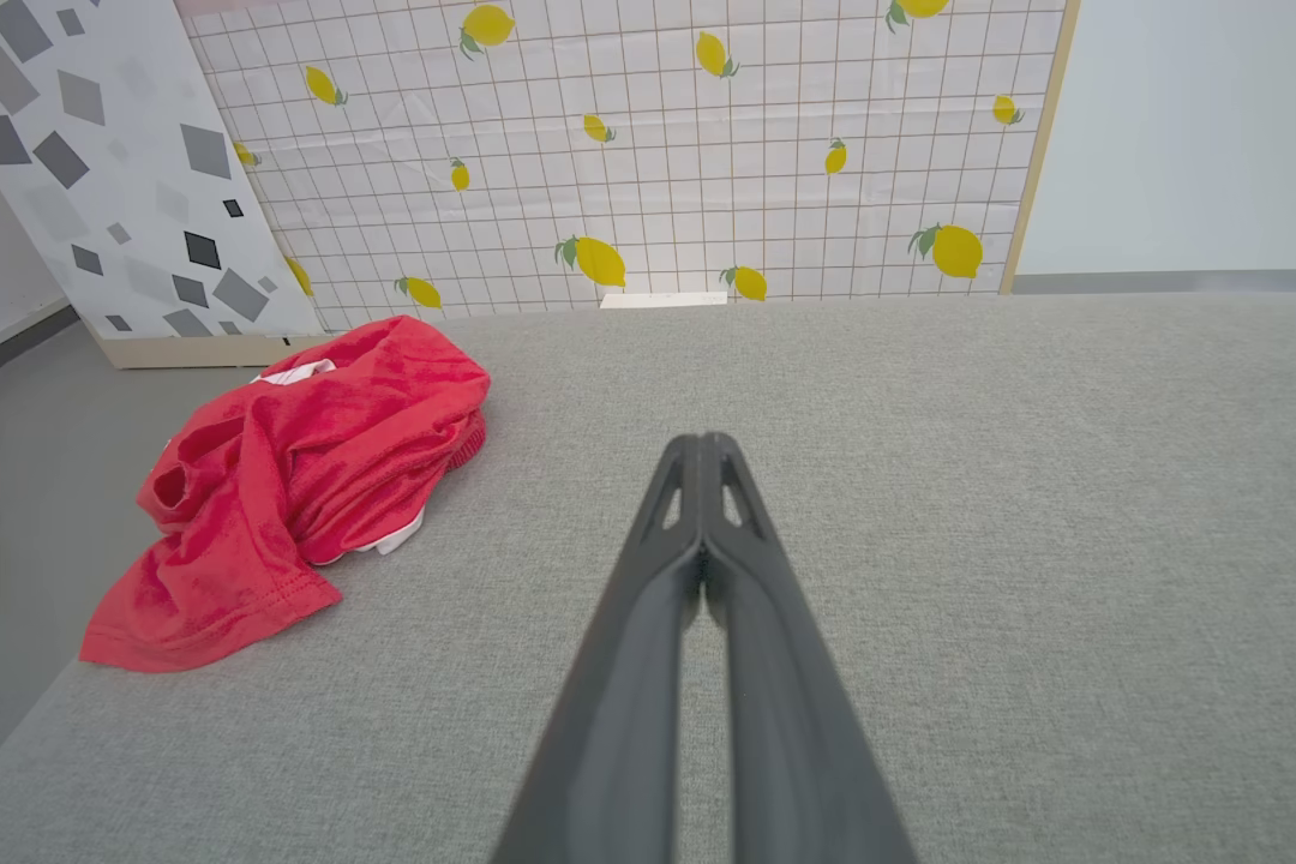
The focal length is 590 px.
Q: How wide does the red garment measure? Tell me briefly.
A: The width of the red garment is 9.5 centimetres.
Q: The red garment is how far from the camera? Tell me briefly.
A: In camera coordinates, the red garment has a depth of 28.3 centimetres.
